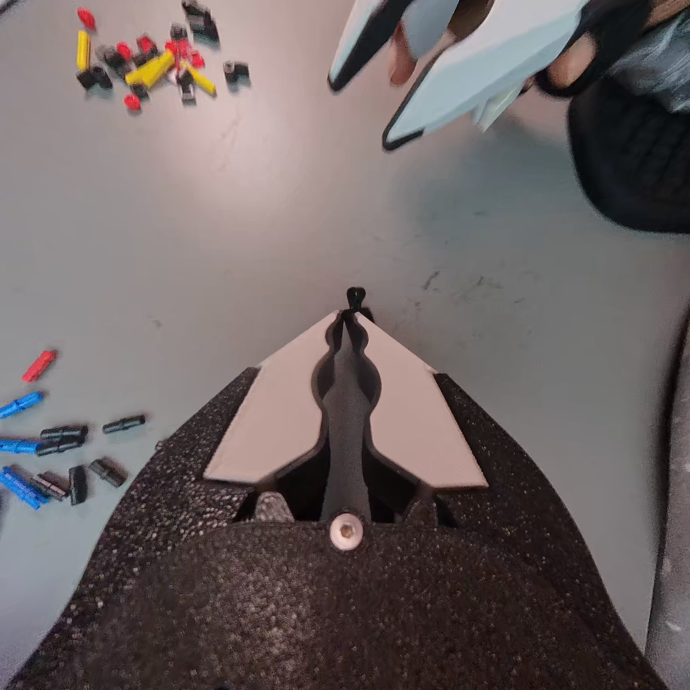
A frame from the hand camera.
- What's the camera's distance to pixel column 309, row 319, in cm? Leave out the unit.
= 16.5
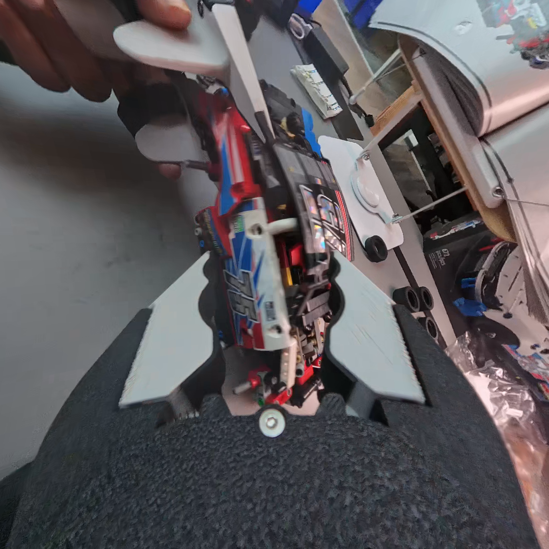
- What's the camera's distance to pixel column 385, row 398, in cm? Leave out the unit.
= 6.1
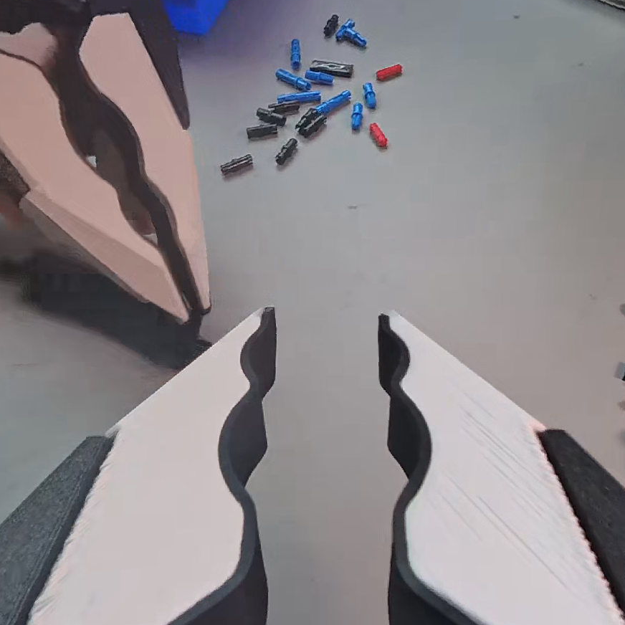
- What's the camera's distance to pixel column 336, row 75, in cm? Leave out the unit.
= 34.3
